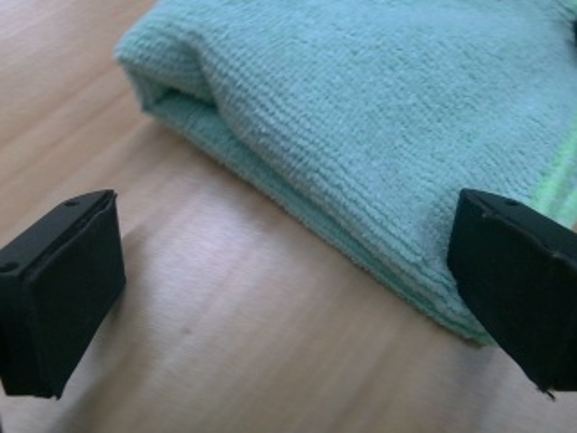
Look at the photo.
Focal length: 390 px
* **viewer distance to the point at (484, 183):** 0.102 m.
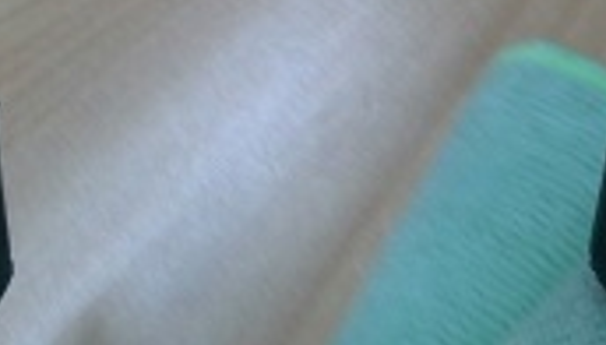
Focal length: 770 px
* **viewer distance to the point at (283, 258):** 0.147 m.
